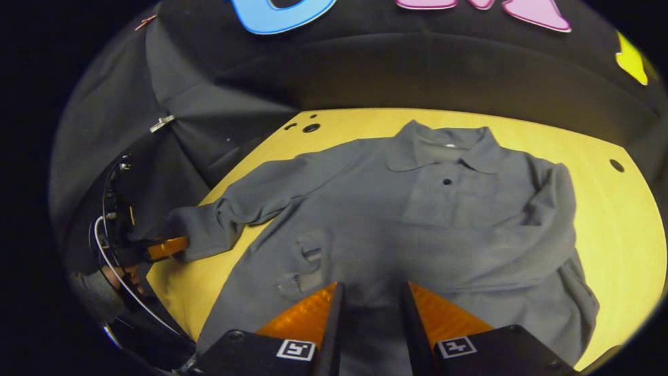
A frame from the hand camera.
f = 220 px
[request] the spot at pixel x=303, y=140 further from lens than the spot at pixel x=462, y=225
Return JSON.
[reply] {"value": true}
[request] What's the distance from my viewpoint to the spot at pixel x=538, y=170 in meters? No need to be exact. Return JSON.
[reply] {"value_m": 0.24}
[request] Work out how far the spot at pixel x=233, y=242 is from the grey collared shirt at x=444, y=229. Give it in meters. No need to be exact. Return JSON.
[reply] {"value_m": 0.32}
[request] What's the length of the vector from the spot at pixel x=462, y=225 to the spot at pixel x=303, y=140 in meters? No need to be exact. Return JSON.
[reply] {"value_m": 0.45}
